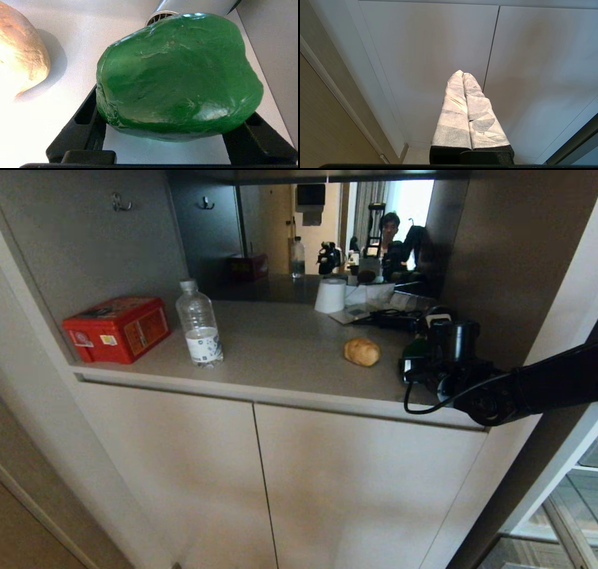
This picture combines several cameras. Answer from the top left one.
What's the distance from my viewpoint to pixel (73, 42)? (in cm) approximately 14.3 cm
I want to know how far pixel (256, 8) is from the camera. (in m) approximately 0.161 m
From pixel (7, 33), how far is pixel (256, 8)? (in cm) approximately 22.5 cm
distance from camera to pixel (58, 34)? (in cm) approximately 14.5 cm
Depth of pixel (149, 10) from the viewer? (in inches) approximately 7.1 in
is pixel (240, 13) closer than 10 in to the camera yes
